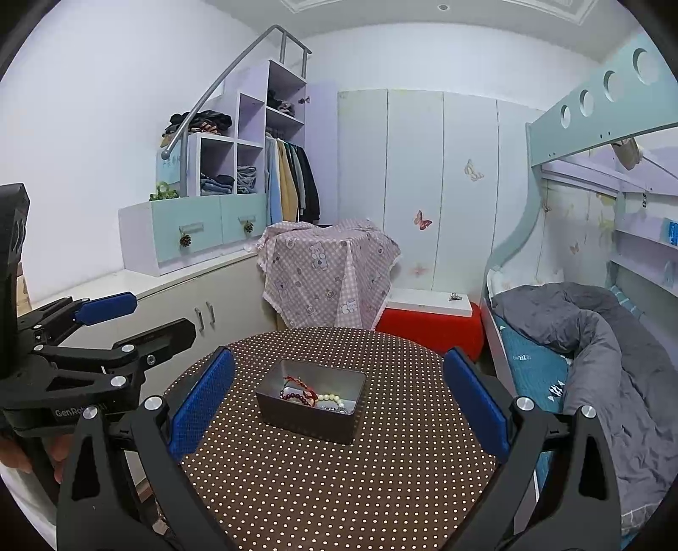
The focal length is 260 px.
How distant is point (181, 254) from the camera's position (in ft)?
3.055

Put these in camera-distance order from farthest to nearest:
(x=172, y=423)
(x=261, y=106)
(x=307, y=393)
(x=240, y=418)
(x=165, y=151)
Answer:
(x=261, y=106), (x=165, y=151), (x=307, y=393), (x=240, y=418), (x=172, y=423)

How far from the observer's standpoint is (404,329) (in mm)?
1574

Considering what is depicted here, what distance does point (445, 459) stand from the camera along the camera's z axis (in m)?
0.268

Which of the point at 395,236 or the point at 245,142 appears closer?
the point at 245,142

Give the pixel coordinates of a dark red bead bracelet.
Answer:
(297,396)

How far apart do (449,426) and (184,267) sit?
1059mm

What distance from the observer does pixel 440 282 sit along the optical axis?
1.760 meters

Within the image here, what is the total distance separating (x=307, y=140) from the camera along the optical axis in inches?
66.92

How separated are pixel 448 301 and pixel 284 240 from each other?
42.64 inches

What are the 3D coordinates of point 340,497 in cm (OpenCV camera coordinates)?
(0.3, 25.9, 22.6)

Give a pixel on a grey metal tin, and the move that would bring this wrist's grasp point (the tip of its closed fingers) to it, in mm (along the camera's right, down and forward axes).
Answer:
(311, 418), offset (-36, 149, 178)

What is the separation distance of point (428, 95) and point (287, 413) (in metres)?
1.937

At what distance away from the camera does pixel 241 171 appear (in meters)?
1.262

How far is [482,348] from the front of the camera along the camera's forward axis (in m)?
1.464

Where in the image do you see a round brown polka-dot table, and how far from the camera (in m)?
[339, 488], 0.240 m

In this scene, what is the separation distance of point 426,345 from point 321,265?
0.863 metres

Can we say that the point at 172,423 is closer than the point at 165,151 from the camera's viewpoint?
Yes

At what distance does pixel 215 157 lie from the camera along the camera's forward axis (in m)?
1.155

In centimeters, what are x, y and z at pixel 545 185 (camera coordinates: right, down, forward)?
(141.8, -62.3, 129.0)
